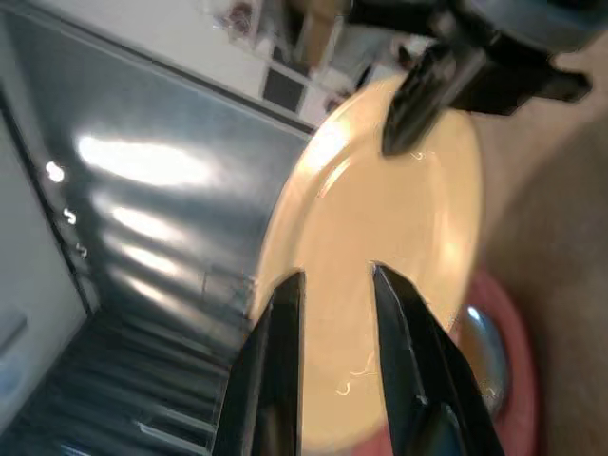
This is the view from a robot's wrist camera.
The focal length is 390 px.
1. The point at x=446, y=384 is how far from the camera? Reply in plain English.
From where the picture was taken, the point at x=446, y=384 is about 6.6 cm away.
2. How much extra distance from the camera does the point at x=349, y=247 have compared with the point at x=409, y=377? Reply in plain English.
Taking the point at x=409, y=377 as the reference, the point at x=349, y=247 is farther away by 18.0 cm.
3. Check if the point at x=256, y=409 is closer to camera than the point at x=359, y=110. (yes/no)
yes
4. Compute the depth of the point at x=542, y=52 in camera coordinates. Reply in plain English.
The depth of the point at x=542, y=52 is 16.1 cm.
